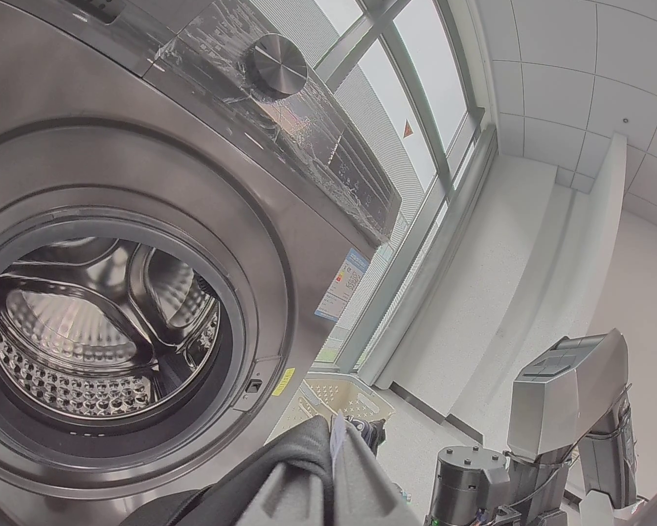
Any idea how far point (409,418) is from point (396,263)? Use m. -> 1.305 meters.
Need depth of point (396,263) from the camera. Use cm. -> 210.0 centimeters.
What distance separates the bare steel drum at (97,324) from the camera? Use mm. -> 386 millimeters.
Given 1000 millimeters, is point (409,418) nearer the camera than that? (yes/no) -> No.
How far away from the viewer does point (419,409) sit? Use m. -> 1.994 meters.
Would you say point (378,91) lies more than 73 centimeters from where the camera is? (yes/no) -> Yes.
